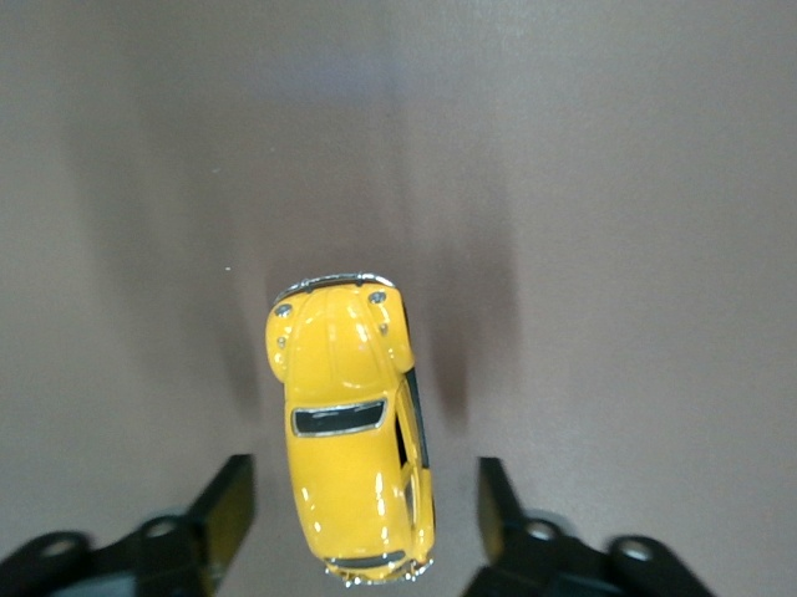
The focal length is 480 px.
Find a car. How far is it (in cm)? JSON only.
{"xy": [351, 429], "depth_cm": 14.3}
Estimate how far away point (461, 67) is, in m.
0.155
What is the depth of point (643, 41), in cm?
15.1
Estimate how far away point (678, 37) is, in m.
0.151
